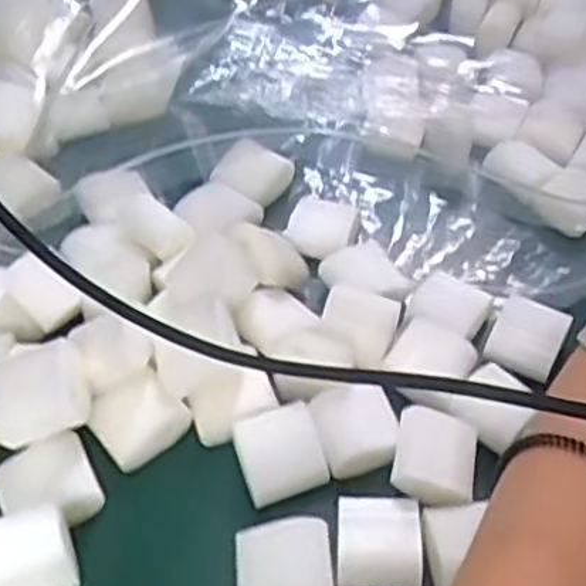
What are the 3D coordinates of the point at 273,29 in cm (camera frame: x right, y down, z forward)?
(-1.2, -16.2, 51.0)

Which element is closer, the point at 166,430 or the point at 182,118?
the point at 166,430

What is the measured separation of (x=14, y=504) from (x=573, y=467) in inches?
8.57

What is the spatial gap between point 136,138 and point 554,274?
256 millimetres

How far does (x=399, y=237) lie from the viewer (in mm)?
464

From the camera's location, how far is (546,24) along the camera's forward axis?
1.736 ft

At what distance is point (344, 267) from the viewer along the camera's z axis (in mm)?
417

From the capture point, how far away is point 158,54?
0.519 meters

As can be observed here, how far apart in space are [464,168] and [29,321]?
25.6cm

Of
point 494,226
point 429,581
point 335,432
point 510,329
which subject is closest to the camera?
point 429,581

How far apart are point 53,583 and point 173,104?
0.936 feet

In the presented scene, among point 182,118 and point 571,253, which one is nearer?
point 571,253

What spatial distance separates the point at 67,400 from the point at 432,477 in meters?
0.152

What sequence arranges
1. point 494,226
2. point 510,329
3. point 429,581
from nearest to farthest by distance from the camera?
point 429,581, point 510,329, point 494,226

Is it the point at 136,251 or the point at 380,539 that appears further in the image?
the point at 136,251

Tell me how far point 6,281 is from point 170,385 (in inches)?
3.63

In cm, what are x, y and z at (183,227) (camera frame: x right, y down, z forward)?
(-5.4, -3.4, 43.1)

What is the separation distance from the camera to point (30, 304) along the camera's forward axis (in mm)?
402

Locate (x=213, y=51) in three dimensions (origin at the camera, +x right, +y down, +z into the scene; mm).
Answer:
(-48, -147, 509)

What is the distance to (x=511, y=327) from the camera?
40.6 cm

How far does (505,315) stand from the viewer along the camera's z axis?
409mm

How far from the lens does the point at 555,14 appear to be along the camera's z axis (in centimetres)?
53.3

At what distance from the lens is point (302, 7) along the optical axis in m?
0.518
